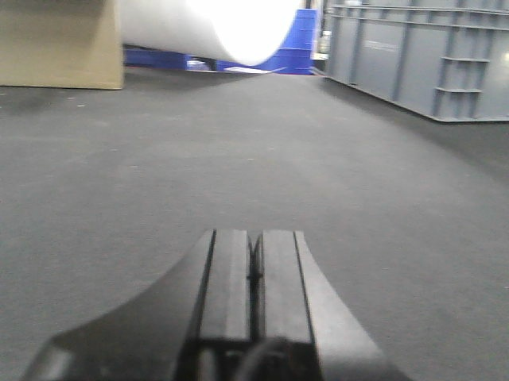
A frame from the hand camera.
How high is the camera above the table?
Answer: approximately 21.3 centimeters
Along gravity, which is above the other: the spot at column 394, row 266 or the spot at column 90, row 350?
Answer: the spot at column 90, row 350
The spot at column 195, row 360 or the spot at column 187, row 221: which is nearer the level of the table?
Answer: the spot at column 187, row 221
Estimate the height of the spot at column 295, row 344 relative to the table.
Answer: approximately 15.8 centimeters
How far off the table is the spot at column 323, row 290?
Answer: approximately 15.3 centimeters
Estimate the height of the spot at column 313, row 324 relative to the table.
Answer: approximately 15.6 centimeters
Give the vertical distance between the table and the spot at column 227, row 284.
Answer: approximately 15.7 centimeters
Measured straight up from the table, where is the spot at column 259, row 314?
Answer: approximately 15.7 centimeters
